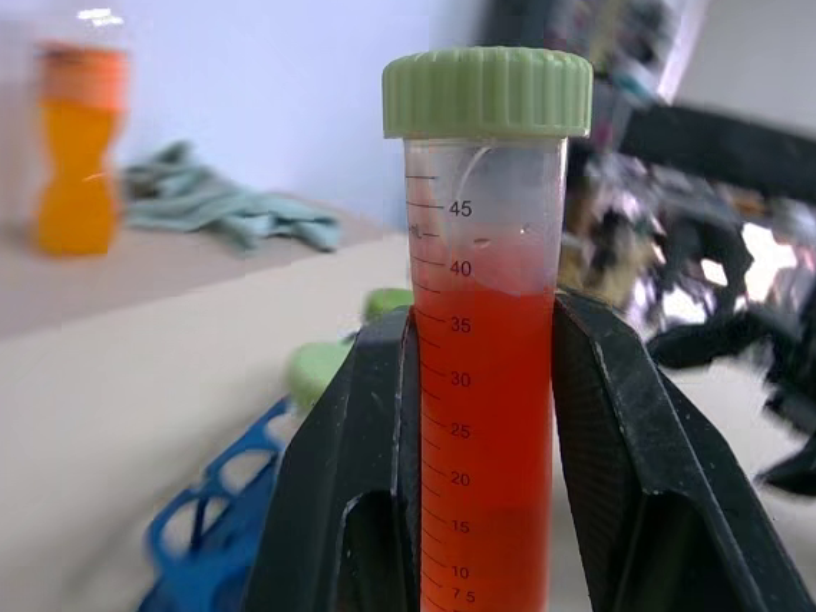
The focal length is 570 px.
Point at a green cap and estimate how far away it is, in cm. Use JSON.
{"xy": [459, 92], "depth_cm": 7.8}
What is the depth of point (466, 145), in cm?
8.1
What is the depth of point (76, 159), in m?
0.45
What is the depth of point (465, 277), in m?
0.09
